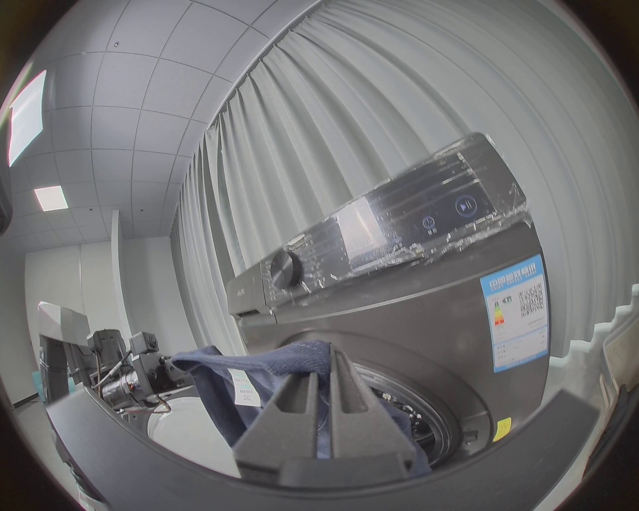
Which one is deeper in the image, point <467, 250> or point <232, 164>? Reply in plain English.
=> Of point <232, 164> and point <467, 250>, the one farther from the camera is point <232, 164>.
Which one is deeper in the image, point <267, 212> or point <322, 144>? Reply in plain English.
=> Of point <322, 144> and point <267, 212>, the one farther from the camera is point <267, 212>.
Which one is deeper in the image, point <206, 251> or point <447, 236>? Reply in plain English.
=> Of point <447, 236> and point <206, 251>, the one farther from the camera is point <206, 251>.
